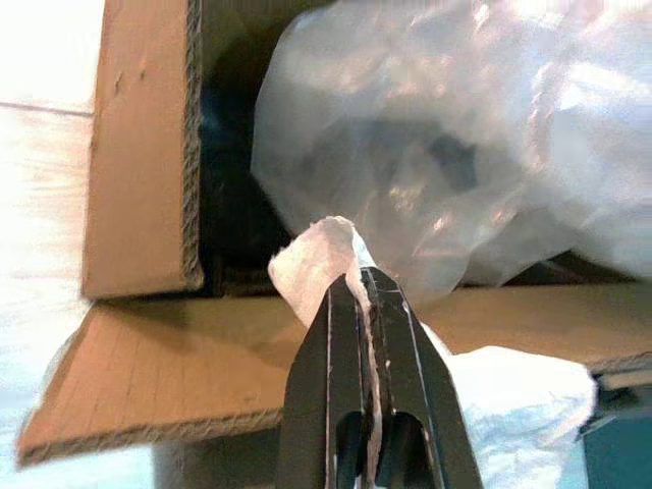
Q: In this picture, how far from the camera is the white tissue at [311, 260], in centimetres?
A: ~12 centimetres
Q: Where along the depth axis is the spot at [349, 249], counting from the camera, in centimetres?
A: ~11 centimetres
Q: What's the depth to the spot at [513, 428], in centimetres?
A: ~9 centimetres
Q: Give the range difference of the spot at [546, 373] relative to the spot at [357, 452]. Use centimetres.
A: ~3 centimetres
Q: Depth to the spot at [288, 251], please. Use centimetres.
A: ~13 centimetres
